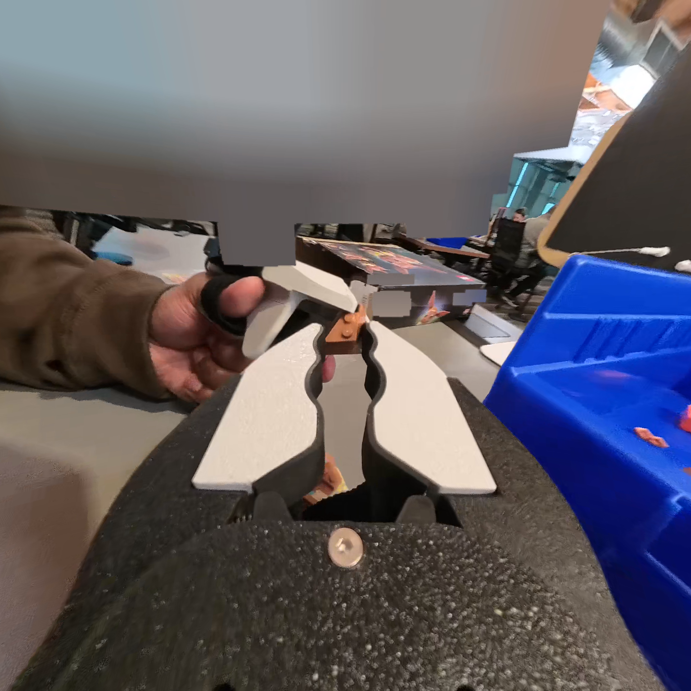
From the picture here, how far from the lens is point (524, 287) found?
3791mm

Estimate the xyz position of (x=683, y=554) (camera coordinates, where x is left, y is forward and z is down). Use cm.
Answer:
(-9.8, 8.4, 6.0)

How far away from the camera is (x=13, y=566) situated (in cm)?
13.7

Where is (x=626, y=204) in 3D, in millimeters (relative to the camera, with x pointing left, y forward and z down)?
(-390, 402, -196)

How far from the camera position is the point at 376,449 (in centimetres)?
7.1

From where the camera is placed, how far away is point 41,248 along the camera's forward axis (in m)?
0.224

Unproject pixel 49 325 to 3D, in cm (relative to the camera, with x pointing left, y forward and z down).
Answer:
(21.3, 20.9, -1.4)

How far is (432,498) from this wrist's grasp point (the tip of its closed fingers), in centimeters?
9.4

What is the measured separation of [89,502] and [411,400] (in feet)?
0.652

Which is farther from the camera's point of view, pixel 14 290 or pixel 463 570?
pixel 14 290

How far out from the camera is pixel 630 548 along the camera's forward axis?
0.093 meters

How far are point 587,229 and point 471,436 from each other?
52.3cm

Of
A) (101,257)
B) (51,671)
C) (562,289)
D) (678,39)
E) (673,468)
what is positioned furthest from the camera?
(678,39)

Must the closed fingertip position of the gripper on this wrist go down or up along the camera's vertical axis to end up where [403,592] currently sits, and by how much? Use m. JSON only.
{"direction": "down", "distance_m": 0.047}

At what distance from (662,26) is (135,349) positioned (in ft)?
15.992

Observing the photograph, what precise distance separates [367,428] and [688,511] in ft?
0.312

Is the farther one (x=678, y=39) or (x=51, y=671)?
(x=678, y=39)

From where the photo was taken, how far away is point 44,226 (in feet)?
1.393

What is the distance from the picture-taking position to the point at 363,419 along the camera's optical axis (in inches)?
10.72

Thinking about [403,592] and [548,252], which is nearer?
[403,592]

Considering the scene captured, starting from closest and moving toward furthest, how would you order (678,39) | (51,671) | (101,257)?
(51,671), (101,257), (678,39)

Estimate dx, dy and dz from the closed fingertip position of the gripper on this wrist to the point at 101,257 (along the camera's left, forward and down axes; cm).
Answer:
(38.9, 31.9, -13.2)

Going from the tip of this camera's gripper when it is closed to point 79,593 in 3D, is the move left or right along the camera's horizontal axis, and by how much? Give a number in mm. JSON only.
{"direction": "left", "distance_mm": 43}

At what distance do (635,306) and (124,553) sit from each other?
22.8 cm

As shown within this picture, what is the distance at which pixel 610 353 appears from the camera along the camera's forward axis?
0.169m

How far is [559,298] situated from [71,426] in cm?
30.5

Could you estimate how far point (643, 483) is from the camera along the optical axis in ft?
0.299
